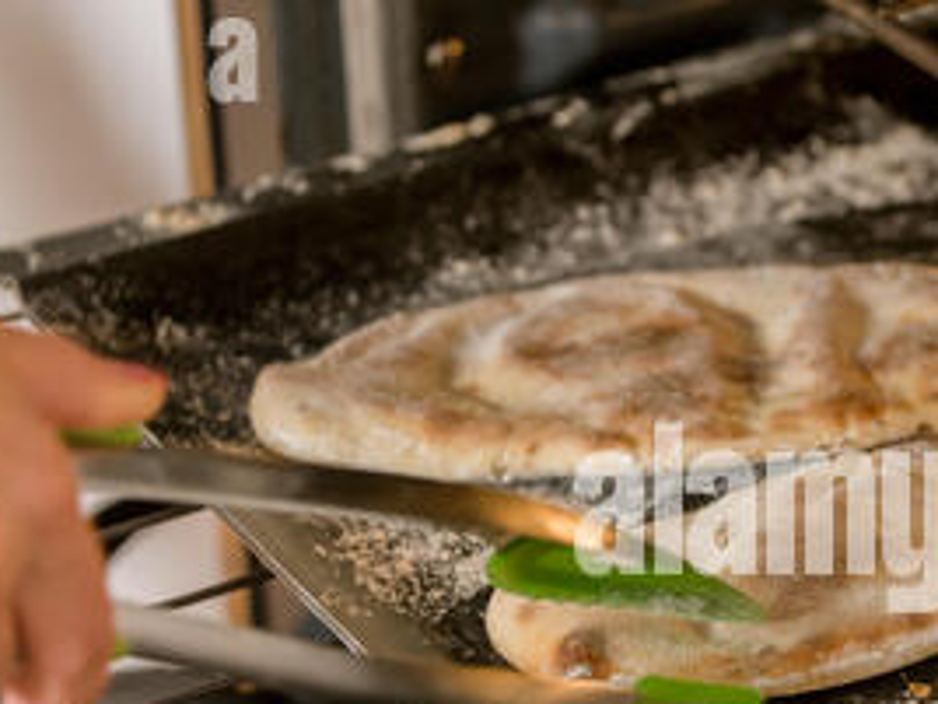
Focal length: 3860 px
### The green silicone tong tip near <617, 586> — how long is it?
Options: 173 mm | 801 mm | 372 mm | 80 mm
80 mm

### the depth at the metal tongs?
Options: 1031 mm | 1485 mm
1031 mm

